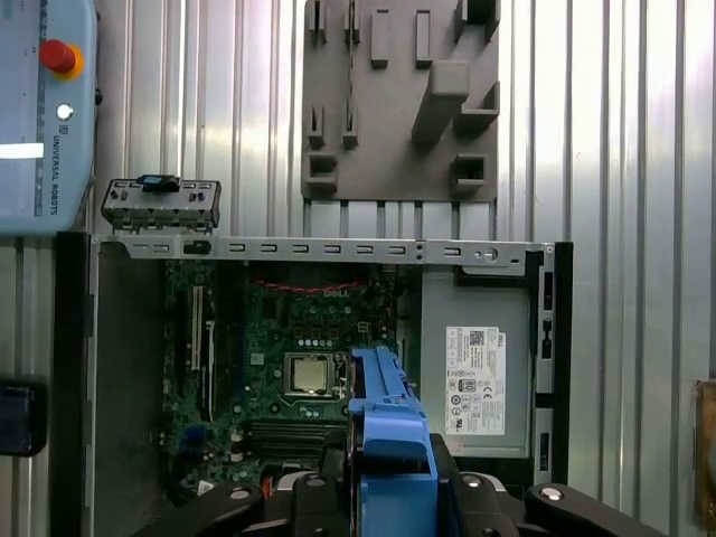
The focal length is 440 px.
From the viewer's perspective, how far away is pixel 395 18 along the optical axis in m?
0.462

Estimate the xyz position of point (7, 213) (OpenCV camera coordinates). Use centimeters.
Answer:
(-36.0, -6.2, 44.8)

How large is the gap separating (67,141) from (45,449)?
0.332 m

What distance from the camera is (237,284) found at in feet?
1.426

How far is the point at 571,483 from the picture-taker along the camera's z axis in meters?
0.471

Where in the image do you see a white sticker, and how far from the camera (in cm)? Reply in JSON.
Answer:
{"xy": [476, 380], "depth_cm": 31.5}

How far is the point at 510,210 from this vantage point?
0.472 m

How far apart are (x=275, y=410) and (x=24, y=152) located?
36.7cm

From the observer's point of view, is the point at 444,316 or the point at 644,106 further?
the point at 644,106

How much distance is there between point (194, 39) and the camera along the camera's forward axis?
47.9cm

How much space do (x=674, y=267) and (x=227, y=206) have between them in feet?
1.589

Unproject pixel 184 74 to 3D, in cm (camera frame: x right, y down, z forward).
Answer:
(-19.0, -21.8, 47.9)

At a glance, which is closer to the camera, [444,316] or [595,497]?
[444,316]

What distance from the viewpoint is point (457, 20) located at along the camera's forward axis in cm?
45.5

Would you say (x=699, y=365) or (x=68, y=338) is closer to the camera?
(x=68, y=338)

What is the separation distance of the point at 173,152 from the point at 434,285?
33.3 centimetres

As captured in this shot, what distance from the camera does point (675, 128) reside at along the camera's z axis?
18.57 inches

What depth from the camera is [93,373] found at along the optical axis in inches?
12.27
